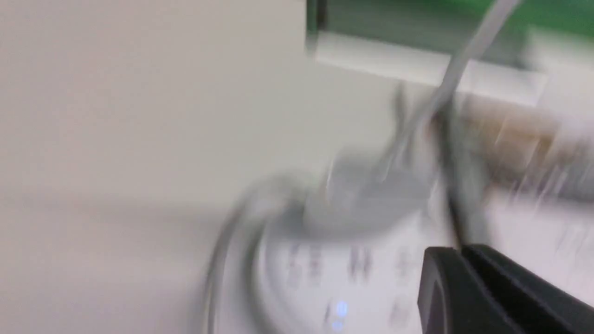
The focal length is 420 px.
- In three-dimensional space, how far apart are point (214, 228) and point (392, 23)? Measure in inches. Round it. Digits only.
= 13
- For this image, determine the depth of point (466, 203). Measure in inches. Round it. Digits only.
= 13
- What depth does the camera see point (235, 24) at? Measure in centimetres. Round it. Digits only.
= 41
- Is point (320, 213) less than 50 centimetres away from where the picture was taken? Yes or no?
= Yes
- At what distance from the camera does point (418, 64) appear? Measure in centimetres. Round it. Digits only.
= 44
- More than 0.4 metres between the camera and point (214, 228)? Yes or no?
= No
